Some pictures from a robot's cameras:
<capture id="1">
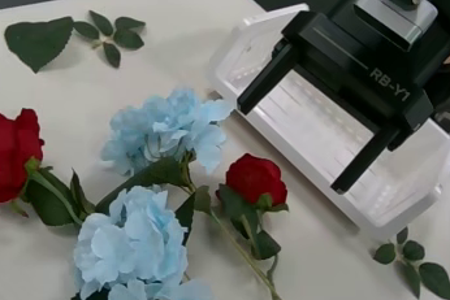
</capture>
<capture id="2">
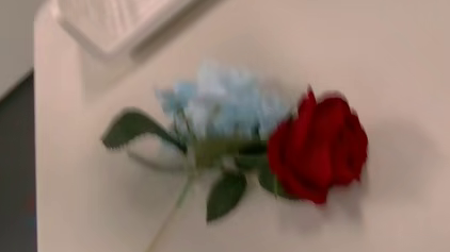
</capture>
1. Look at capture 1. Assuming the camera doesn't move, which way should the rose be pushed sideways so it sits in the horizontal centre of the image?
Right
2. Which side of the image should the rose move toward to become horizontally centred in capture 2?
Left
